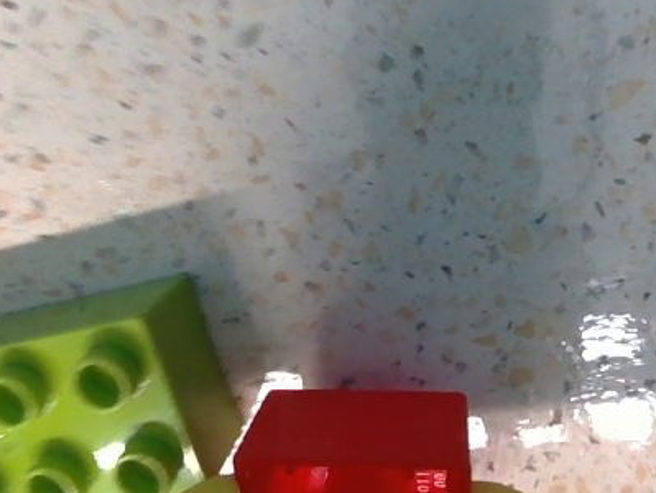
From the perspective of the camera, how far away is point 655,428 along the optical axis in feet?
0.34

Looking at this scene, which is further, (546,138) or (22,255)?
(22,255)

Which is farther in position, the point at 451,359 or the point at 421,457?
the point at 451,359

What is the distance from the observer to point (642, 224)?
0.10 m

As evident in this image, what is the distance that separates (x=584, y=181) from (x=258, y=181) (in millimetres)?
50

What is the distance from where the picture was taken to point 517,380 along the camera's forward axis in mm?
106

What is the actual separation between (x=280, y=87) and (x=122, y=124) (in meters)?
0.03

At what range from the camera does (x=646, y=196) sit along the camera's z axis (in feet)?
0.31

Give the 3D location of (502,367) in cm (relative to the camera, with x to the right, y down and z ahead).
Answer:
(2.9, 2.0, 10.6)

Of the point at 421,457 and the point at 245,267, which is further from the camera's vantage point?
the point at 245,267

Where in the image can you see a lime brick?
[12,428]

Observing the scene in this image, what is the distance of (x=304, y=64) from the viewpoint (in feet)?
0.32

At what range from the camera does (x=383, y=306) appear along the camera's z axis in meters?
0.11

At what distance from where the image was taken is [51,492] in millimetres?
103

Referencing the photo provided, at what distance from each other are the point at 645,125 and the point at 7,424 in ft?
0.34

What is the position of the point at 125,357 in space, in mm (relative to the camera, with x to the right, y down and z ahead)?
(-29, 16, 94)

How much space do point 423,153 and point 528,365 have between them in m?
0.04

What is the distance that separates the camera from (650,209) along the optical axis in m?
0.10
